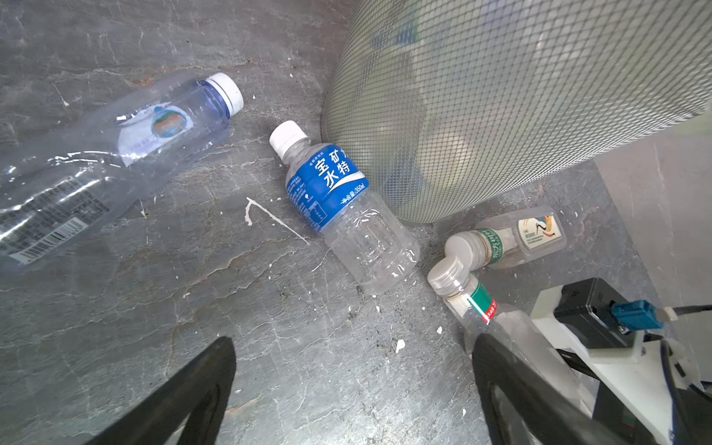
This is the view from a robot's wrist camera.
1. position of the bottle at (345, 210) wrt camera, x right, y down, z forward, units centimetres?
[-0.9, -0.1, 20.1]
